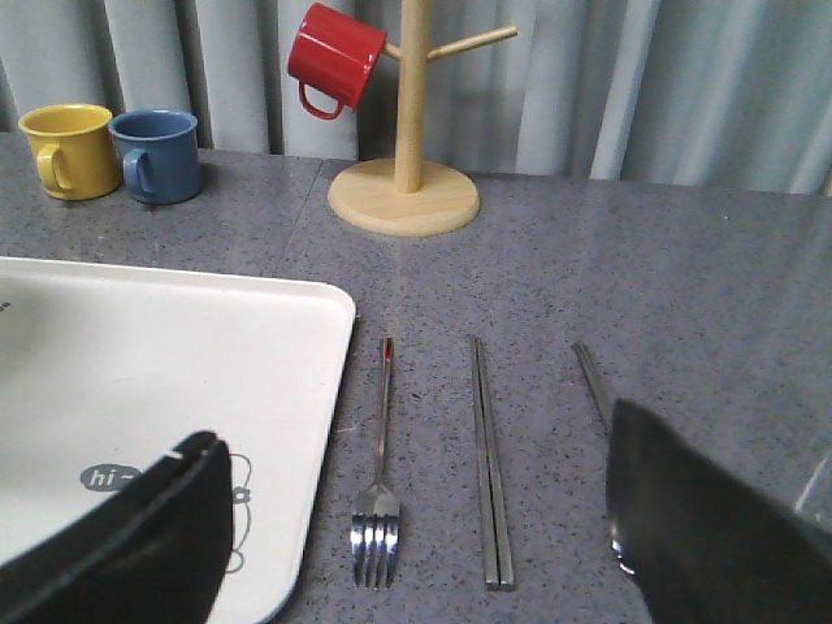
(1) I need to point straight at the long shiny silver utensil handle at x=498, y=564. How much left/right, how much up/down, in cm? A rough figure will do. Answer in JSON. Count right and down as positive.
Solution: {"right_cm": 4, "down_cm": 16}
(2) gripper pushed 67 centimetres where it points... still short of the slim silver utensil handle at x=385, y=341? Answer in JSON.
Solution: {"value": false}
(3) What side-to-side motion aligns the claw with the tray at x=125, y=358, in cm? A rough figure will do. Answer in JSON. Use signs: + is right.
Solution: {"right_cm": -19}
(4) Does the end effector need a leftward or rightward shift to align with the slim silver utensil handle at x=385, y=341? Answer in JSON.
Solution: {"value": "left"}
